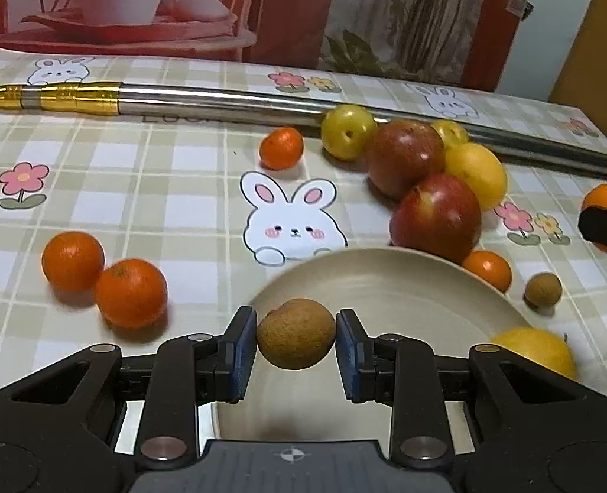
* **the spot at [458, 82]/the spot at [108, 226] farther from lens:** The spot at [458, 82].
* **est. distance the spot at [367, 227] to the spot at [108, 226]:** 18.4 cm.
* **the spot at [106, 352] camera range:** 9.6 cm.
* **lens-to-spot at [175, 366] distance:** 9.1 cm.
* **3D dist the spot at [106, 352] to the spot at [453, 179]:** 25.2 cm.
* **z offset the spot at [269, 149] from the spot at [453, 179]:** 4.6 cm.
